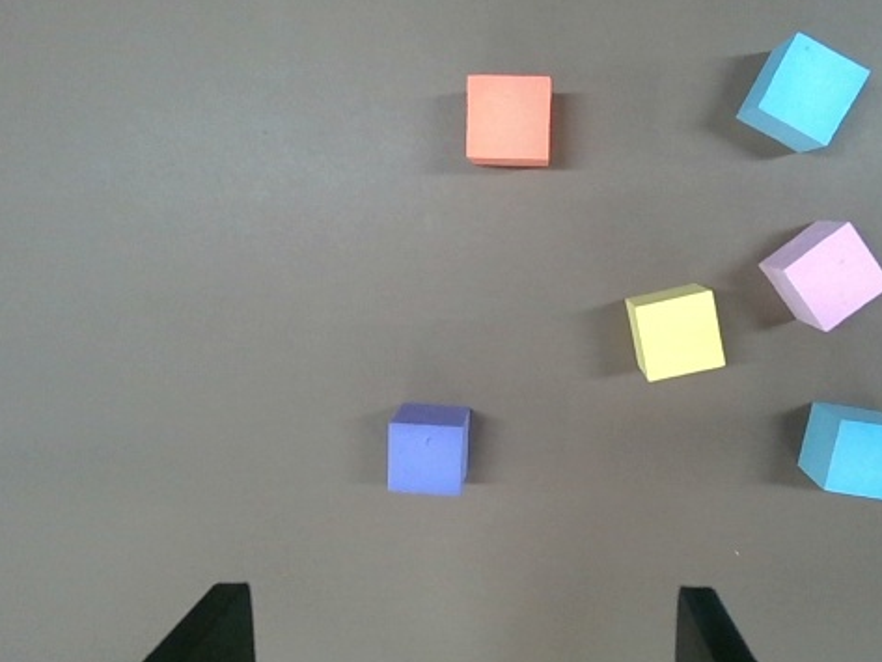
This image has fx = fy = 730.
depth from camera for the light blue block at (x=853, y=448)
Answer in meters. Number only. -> 0.571
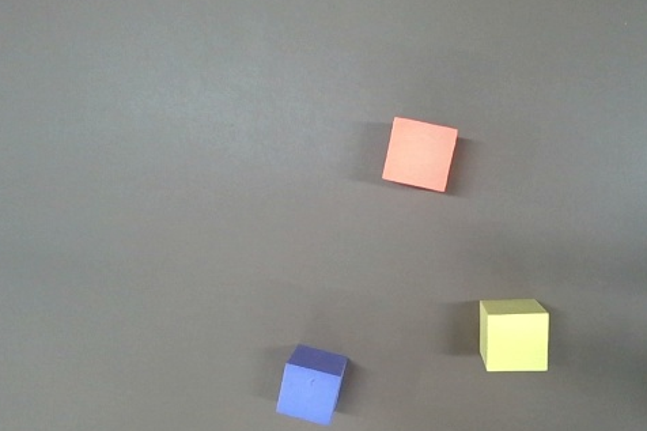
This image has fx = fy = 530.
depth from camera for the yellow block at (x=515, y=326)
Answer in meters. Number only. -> 0.526
